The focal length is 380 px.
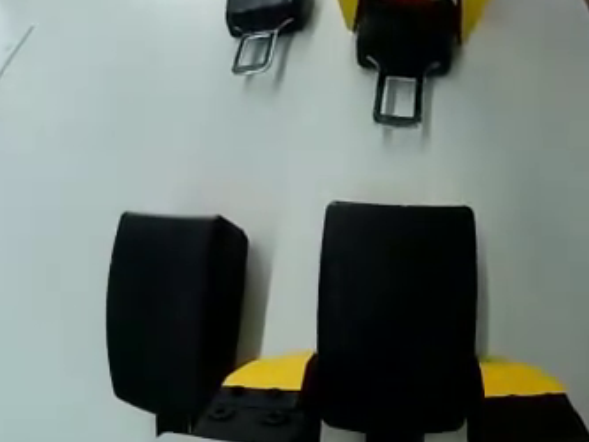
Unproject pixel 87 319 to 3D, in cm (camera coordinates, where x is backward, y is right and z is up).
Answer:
(-15.5, -10.1, -4.8)

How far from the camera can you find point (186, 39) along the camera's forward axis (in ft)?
0.704

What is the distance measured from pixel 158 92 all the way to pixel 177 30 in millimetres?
57

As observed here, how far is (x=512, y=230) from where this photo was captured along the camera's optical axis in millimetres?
129

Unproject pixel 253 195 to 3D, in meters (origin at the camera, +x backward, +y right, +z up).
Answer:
(-0.160, -0.018, 0.011)

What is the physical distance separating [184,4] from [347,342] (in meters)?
0.252

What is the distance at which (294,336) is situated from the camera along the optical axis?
134 millimetres

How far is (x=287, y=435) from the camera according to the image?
0.072 metres

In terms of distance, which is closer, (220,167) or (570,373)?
(570,373)

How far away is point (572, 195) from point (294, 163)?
0.123 meters

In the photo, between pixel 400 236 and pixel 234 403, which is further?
pixel 400 236

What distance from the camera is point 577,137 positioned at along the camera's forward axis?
0.135 meters

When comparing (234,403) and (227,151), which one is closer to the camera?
(234,403)

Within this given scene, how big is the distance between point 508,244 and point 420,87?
8.4 centimetres

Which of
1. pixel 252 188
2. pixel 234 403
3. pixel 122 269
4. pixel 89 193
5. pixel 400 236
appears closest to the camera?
pixel 234 403

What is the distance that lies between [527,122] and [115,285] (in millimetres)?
187

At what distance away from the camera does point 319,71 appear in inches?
7.07

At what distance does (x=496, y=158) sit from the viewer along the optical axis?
0.142m

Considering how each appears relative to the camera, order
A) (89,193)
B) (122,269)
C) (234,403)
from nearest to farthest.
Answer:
(234,403), (122,269), (89,193)

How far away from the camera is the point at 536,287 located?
0.119 meters

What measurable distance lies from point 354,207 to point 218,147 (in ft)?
0.285

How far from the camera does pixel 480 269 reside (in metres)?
0.127

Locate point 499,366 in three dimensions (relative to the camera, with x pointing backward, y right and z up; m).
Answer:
(-0.088, 0.055, -0.043)
